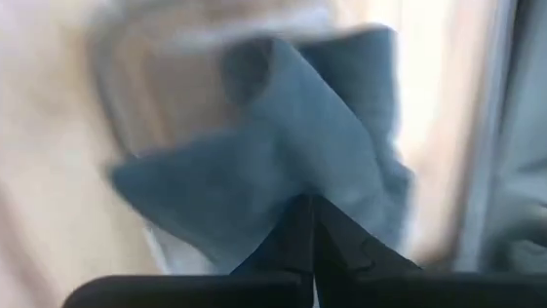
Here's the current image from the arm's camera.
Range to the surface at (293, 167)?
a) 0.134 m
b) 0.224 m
a
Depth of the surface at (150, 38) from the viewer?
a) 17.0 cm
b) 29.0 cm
a
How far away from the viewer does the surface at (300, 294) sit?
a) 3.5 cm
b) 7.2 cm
a
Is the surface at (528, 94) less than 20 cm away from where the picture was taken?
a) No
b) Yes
a
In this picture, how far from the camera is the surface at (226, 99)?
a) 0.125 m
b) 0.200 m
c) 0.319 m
b
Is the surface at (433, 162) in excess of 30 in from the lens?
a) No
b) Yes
a
